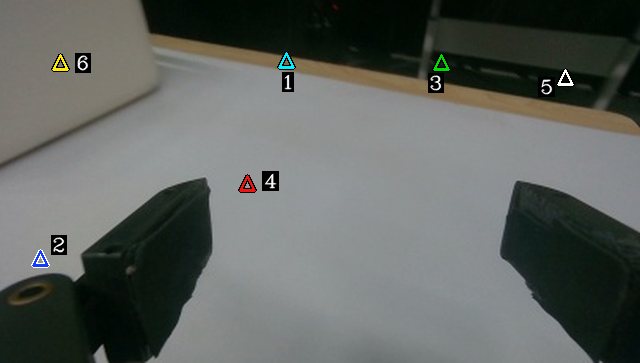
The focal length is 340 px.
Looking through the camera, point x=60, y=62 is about 30.9cm away.
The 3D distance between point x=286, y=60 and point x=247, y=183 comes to 32.9cm.
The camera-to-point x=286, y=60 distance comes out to 55.6cm.
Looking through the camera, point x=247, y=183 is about 29.4cm away.
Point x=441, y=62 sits 199.7cm from the camera.
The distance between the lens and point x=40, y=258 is 23.4cm.
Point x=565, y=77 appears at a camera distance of 170.4cm.
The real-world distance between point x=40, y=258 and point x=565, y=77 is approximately 213.3cm.
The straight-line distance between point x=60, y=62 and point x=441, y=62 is 202.6cm.
